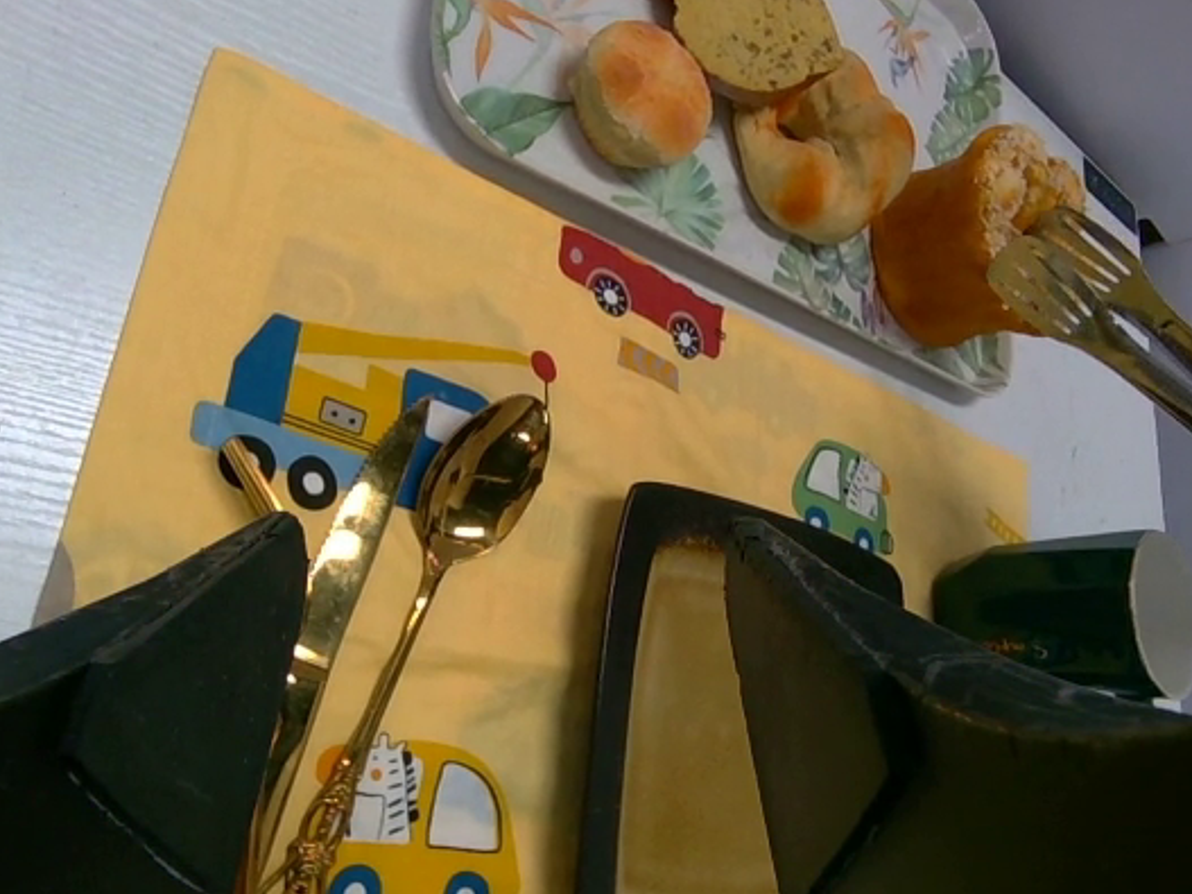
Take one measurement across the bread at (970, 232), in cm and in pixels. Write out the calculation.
Actual size ≈ 12.8 cm
Edges: (928, 344), (1011, 126)
Size in the image = √((1011 - 928)² + (344 - 126)²) = 233 px
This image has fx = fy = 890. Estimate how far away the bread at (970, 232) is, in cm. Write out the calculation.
Distance = focal length × actual size / size in the image = 890 × 12.8 / 233 = 48.9 cm
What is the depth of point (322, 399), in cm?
31.0
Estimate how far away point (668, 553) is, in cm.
37.3
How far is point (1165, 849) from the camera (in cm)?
4.8
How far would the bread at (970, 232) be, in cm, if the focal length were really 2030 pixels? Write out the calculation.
Distance = focal length × actual size / size in the image = 2030 × 12.8 / 233 = 111.5 cm
